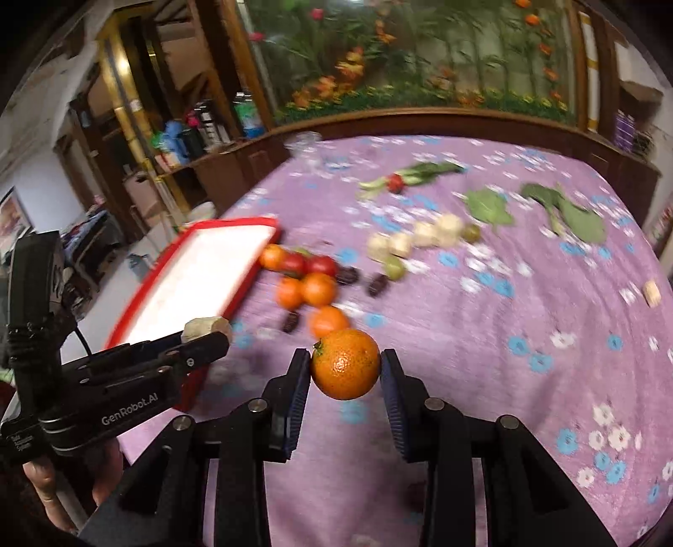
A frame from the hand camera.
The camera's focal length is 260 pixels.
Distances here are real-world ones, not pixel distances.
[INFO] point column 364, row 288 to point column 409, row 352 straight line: 0.091 m
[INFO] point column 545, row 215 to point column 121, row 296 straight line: 3.064 m
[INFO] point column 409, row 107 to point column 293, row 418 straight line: 1.410 m
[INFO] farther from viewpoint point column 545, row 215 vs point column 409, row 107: point column 409, row 107
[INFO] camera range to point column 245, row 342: 0.266 m
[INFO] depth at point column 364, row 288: 0.282 m
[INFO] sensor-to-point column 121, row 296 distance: 1.928 m
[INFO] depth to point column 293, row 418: 0.078 m
